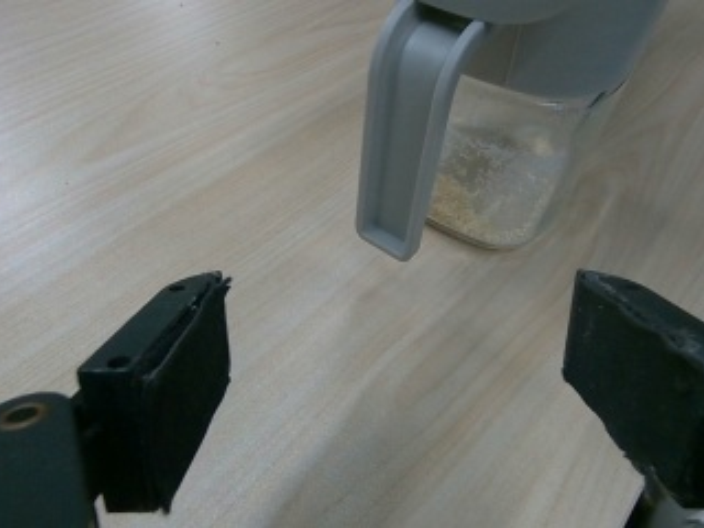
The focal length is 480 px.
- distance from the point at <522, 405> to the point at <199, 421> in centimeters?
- 10.5 cm
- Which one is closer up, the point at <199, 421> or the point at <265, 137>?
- the point at <199, 421>
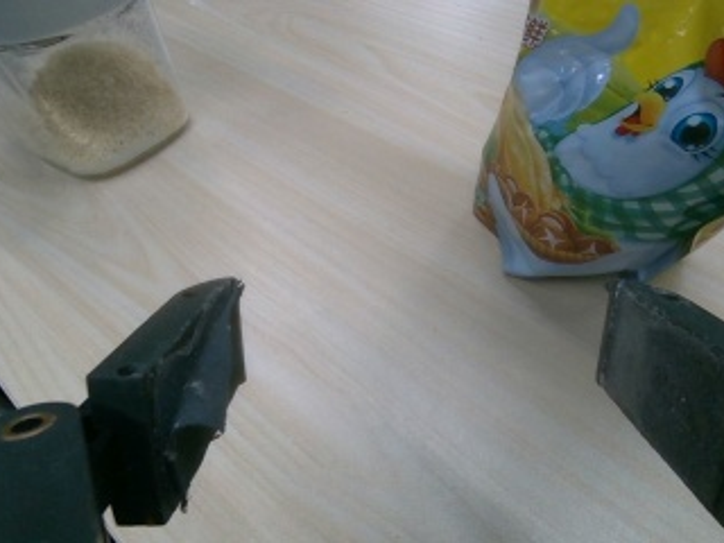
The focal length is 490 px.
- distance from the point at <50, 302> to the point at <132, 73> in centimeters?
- 10.8 cm
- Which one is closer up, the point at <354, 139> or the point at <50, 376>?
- the point at <50, 376>
